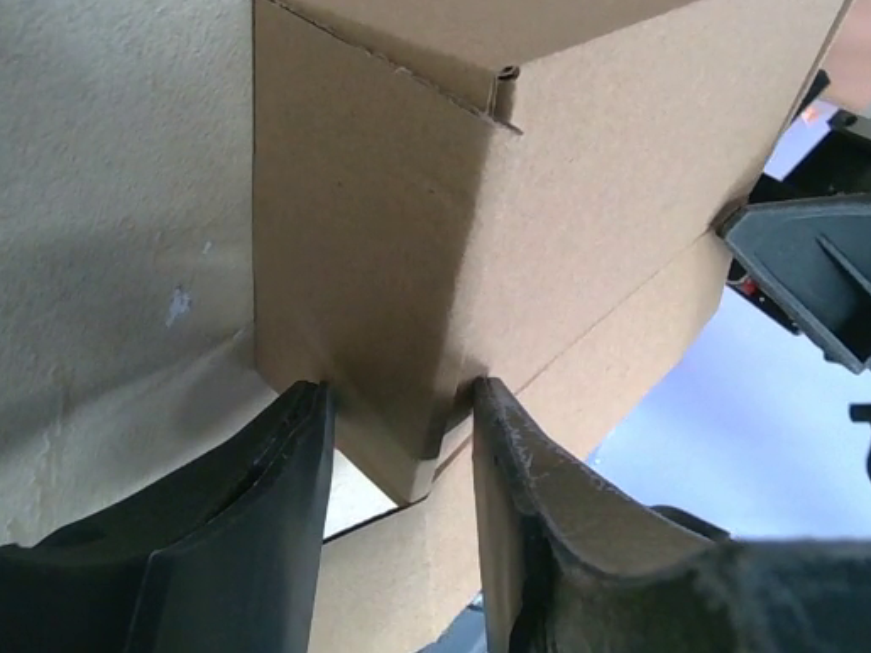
fingertip distance (the plain brown cardboard paper box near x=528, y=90) = 7.2 centimetres
